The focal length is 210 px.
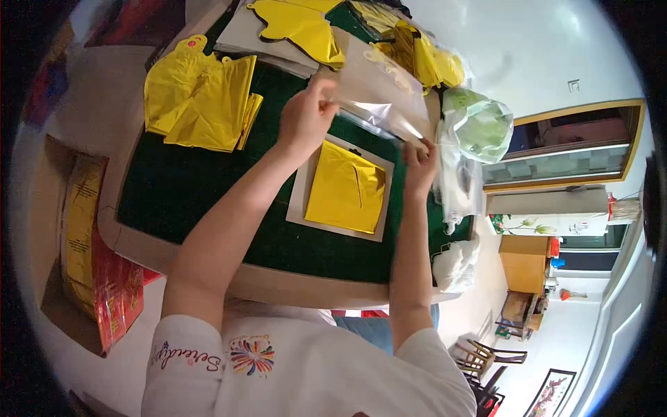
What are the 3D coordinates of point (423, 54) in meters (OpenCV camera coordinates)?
(0.252, -0.434, 0.460)

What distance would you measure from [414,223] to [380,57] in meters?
0.416

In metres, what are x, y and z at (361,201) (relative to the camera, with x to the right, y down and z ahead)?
(0.046, -0.009, 0.376)

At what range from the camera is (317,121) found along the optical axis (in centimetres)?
25.9

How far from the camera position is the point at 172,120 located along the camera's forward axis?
8.73 inches

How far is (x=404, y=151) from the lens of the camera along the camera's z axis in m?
0.389

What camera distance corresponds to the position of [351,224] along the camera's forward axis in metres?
0.366

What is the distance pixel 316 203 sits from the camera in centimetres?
34.2

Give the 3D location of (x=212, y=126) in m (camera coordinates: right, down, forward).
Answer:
(-0.175, -0.113, 0.251)

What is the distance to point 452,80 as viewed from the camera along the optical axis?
1.715ft

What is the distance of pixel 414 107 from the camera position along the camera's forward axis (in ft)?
1.501

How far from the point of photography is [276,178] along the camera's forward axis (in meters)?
0.248

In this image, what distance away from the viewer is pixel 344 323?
57.9 centimetres
